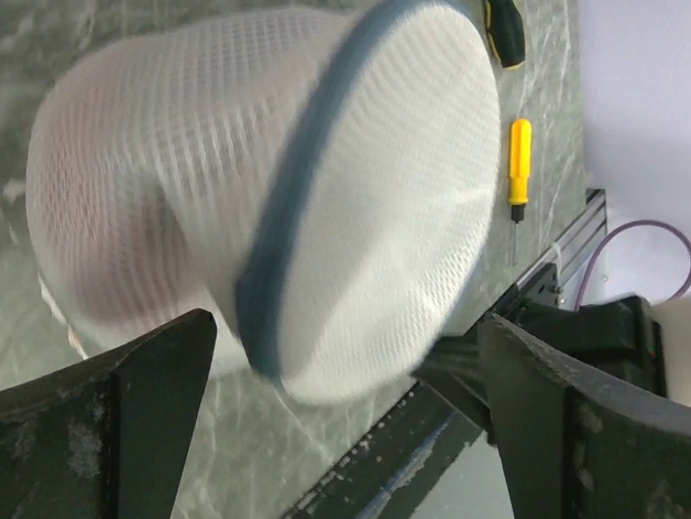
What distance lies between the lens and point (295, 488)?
330 mm

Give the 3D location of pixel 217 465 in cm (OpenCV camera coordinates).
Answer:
(-7.6, 12.2, 28.3)

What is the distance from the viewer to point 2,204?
0.196 m

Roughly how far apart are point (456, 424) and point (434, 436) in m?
0.036

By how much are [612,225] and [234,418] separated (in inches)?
24.80

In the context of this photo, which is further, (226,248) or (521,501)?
(226,248)

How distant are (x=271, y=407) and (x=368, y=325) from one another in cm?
14.6

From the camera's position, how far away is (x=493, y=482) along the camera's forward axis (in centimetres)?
54.4

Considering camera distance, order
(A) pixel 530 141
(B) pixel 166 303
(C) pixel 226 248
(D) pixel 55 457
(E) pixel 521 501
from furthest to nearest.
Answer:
(A) pixel 530 141
(B) pixel 166 303
(C) pixel 226 248
(E) pixel 521 501
(D) pixel 55 457

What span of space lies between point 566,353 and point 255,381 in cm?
17.9

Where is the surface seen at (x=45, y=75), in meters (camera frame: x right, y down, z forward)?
(-0.124, -0.076, 0.200)

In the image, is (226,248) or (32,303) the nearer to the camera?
(226,248)

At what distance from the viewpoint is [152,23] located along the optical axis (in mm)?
226

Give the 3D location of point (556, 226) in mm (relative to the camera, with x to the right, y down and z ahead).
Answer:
(261, -41, 576)

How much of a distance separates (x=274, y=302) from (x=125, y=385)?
4.9 centimetres

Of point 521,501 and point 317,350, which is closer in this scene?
point 521,501

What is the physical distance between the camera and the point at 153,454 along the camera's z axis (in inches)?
4.25

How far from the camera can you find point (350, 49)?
13.1 cm

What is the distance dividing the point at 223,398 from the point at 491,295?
30.4 centimetres

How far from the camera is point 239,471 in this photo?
0.295 m

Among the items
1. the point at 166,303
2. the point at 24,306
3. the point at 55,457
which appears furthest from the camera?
the point at 24,306

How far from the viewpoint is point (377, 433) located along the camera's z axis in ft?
1.261

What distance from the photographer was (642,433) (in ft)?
0.197
